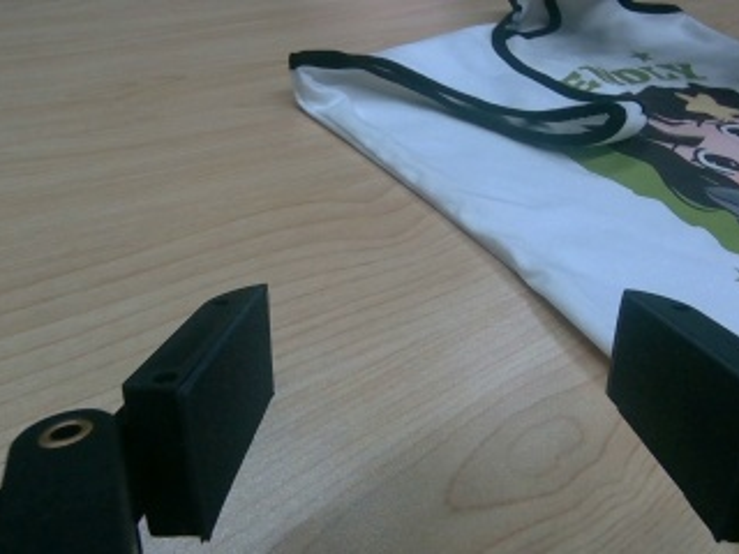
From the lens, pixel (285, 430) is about 13.3 cm away.
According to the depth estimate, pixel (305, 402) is 13.9 cm from the camera.
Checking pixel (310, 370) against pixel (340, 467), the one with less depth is pixel (340, 467).
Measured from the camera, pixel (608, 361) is 15.2 cm away.
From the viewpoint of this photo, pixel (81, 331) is 15.6 cm away.
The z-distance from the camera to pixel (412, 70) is 27.3 cm.
